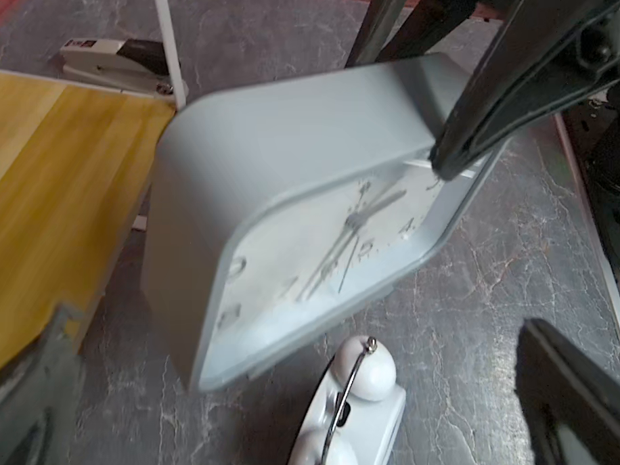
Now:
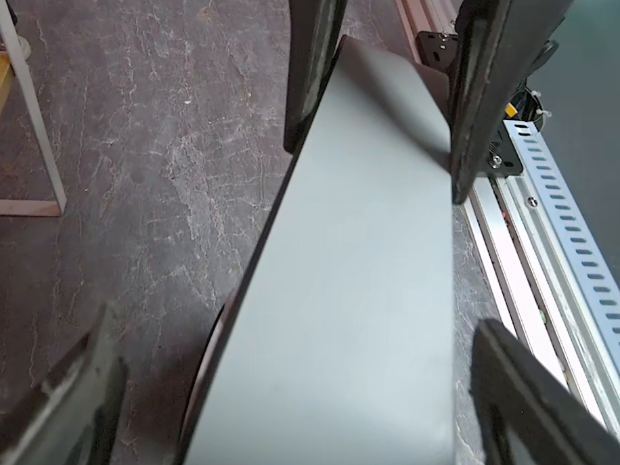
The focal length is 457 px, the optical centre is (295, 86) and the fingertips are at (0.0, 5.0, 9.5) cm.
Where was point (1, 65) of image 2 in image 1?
[168, 109]
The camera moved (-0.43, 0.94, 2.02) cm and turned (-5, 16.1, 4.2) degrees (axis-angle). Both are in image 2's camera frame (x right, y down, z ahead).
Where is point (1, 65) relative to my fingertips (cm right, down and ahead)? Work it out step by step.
Same point in image 1: (168, 109)
Lens distortion: small, but non-square pixels can throw off triangulation
Depth ≈ 24.6 cm
Right of the camera = (x − centre x) × depth ÷ focal length = (1 − 295) × 24.6 ÷ 457 = -15.8 cm
Down from the camera = (y − centre y) × depth ÷ focal length = (65 − 86) × 24.6 ÷ 457 = -1.1 cm
From the fingertips = (right, down, depth) − fingertips = (-15.8, -1.1, 24.6) − (0.0, 5.0, 9.5) = (-15.8, -6.1, 15.1) cm
If I closed now, would that point be between the fingertips? no
